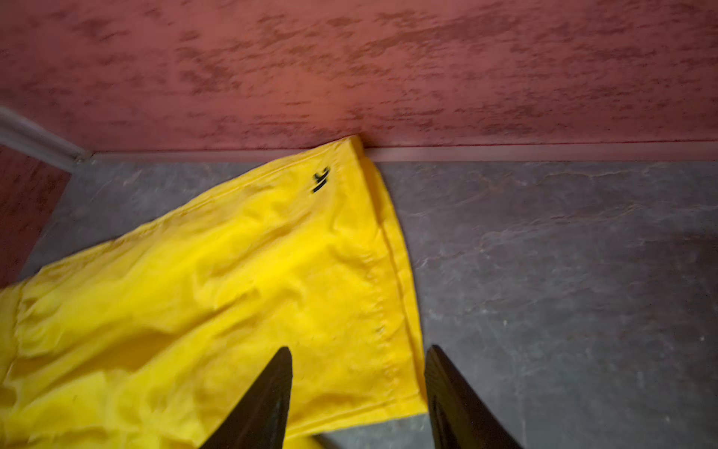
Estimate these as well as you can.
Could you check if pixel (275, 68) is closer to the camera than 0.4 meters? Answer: yes
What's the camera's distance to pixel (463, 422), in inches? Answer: 2.5 inches
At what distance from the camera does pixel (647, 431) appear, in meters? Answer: 0.179 meters
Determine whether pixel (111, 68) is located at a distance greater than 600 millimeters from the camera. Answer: no
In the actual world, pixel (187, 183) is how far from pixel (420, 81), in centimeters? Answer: 34.6 centimeters
